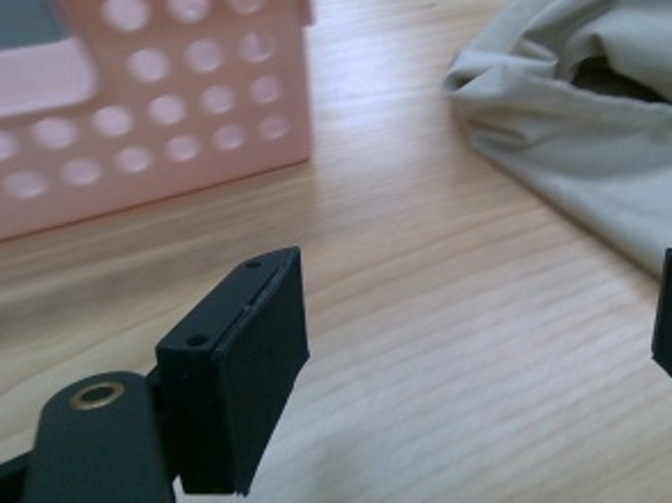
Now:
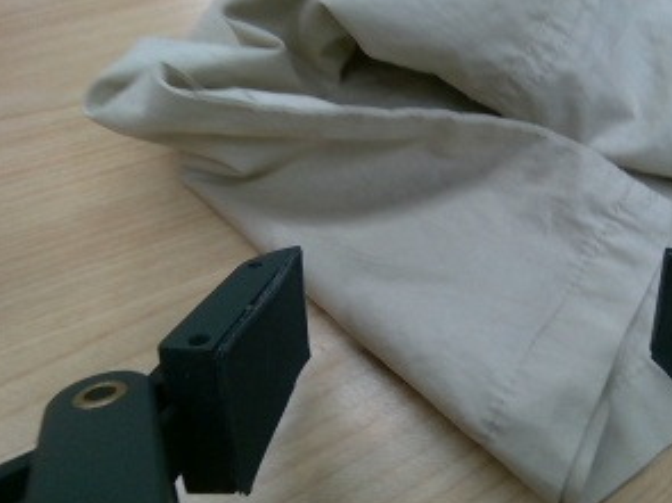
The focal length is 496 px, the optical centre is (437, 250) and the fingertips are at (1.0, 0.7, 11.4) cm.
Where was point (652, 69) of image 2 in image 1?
out of view
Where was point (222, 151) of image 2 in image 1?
[524, 124]
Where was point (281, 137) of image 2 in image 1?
[571, 117]
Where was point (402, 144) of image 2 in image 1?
[634, 131]
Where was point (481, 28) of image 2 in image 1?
out of view
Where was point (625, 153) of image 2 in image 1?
out of view
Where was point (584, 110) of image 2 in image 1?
out of view
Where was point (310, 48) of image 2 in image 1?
[566, 64]
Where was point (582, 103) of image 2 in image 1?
out of view
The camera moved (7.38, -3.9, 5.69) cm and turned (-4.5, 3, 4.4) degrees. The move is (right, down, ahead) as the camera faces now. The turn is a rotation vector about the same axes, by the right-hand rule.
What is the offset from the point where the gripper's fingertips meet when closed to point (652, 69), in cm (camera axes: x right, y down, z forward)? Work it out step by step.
Same point in image 1: out of view, so can't triangulate
Estimated depth ~ 14.8 cm
Right of the camera = (x - centre x) * depth / focal length = (652 - 437) * 14.8 / 496 = 6.4 cm
Down from the camera = (y - centre y) * depth / focal length = (69 - 250) * 14.8 / 496 = -5.4 cm
From the fingertips = (right, down, depth) - fingertips = (6.4, -5.4, 14.8) - (1.0, 0.7, 11.4) = (5.4, -6.1, 3.4) cm
Between the fingers? no
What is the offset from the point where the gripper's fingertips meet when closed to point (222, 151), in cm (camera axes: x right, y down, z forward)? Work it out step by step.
Same point in image 1: (524, 124)
Lens distortion: small
Without the rotation = (524, 124) rotated by (4.5, -3, -4.4) degrees = (488, 77)
Shift in x = 488 - 222 = 266 px
Pixels from centre = 488 - 437 = 51 px
Depth = (focal length * move right - pixels from centre * move ahead) / shift = (496 * 7.38 - 51 * 5.69) / 266 = (3660.48 - 290.19) / 266 = 3370.29 / 266 = 12.7 cm
Right of the camera = (x - centre x) * depth / focal length = (222 - 437) * 12.7 / 496 = -5.5 cm
Down from the camera = (y - centre y) * depth / focal length = (151 - 250) * 12.7 / 496 = -2.5 cm
From the fingertips = (right, down, depth) - fingertips = (-5.5, -2.5, 12.7) - (1.0, 0.7, 11.4) = (-6.5, -3.2, 1.3) cm
Between the fingers? no
